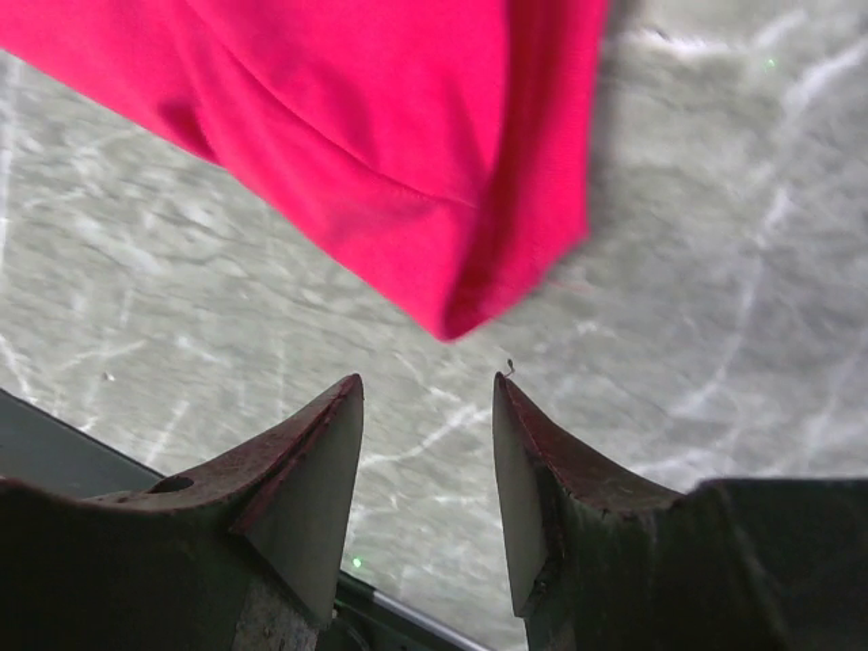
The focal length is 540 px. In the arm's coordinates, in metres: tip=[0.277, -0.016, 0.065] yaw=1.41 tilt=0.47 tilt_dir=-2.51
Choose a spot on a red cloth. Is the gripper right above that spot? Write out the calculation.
Red cloth: at (414, 132)
Going straight down, the gripper lands at: (465, 327)
Gap right in the image ≈ -0.011 m
Gap up in the image ≈ 0.063 m
Image right, in the arm's axes = (cos(yaw), sin(yaw)) = (cos(1.41), sin(1.41)) = (0.160, 0.987)
Image up, in the arm's axes = (-sin(yaw), cos(yaw)) = (-0.987, 0.160)
Move = gap right × image right + gap up × image up = -0.011 × (0.160, 0.987) + 0.063 × (-0.987, 0.160) = (-0.064, -0.001) m
New position = tip + move = (0.277, -0.016) + (-0.064, -0.001) = (0.213, -0.017) m
Length of the move = √((-0.064)² + (-0.001)²) = 0.064 m
Lined up (within 0.02 m)? 0.064 ≥ 0.02, so no
